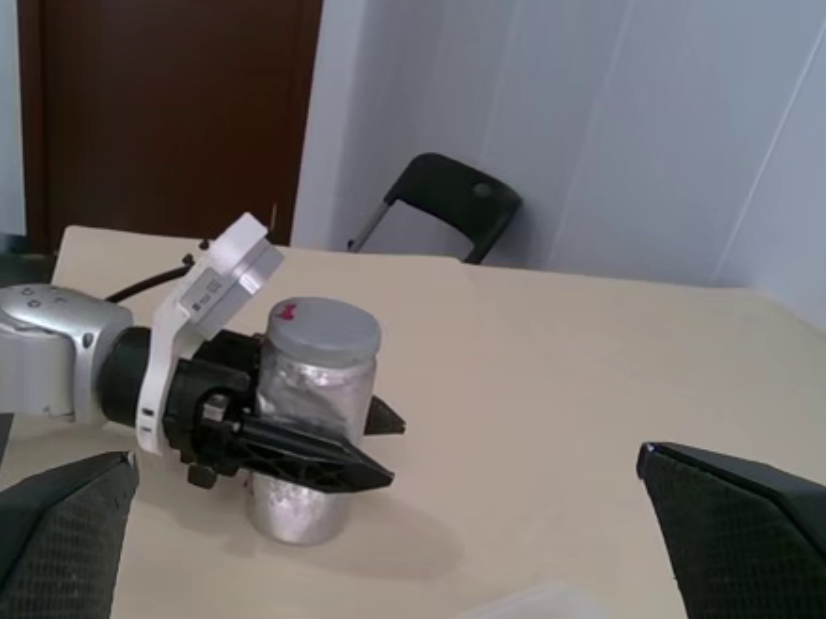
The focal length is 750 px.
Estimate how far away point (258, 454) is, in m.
0.330
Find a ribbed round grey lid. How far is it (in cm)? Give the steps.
Position in the image: (315, 332)
Endpoints: (268, 327), (380, 337)
Apparent size = sqrt((380 - 268)**2 + (337 - 327)**2) = 112 px
Actual size ~ 4.9 cm
Depth = focal length * actual size / apparent size = 750 * 4.9 / 112 = 32.8 cm
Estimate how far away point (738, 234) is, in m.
0.910
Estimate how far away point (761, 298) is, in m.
0.855
